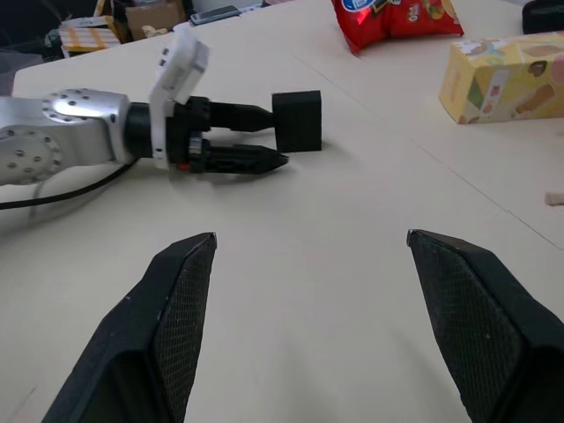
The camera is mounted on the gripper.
Q: i need the depth for point (456, 374)
A: Around 7.5 centimeters
Q: i need the depth for point (320, 103)
A: Around 30.4 centimeters
Q: i need the depth for point (307, 371)
A: Around 19.3 centimeters
Q: i need the depth for point (484, 310)
A: Around 6.6 centimeters
